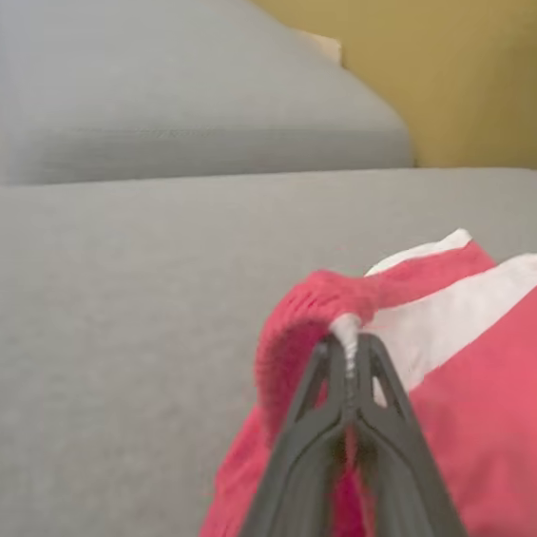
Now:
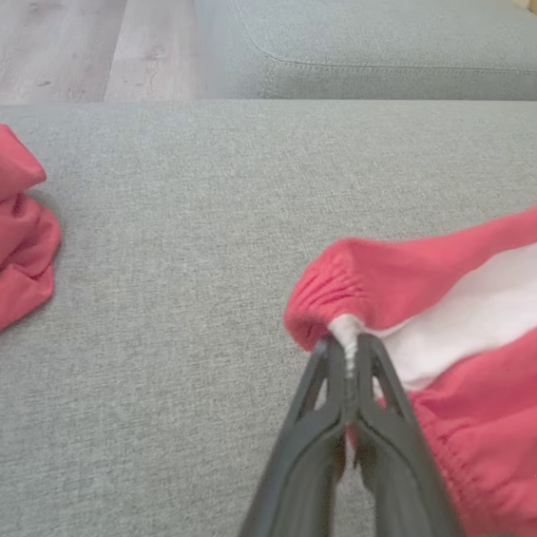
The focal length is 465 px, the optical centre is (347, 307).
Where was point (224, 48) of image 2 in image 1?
[1, 108]
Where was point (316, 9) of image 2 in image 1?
[106, 68]
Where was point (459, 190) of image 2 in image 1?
[222, 307]
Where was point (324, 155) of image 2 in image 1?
[69, 276]
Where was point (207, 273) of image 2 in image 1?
out of view
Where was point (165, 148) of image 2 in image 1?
out of view
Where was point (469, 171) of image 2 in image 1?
[238, 280]
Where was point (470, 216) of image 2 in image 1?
[230, 340]
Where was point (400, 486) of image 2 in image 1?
on the gripper
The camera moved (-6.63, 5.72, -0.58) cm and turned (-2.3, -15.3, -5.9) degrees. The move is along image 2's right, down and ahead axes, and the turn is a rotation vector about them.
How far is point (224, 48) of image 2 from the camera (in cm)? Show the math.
In image 1: (1, 108)
Lens distortion: too large to triangulate
Estimated depth ≈ 64.6 cm
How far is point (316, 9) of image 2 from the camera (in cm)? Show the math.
In image 1: (106, 68)
Lens distortion: too large to triangulate
Estimated depth ≈ 61.4 cm
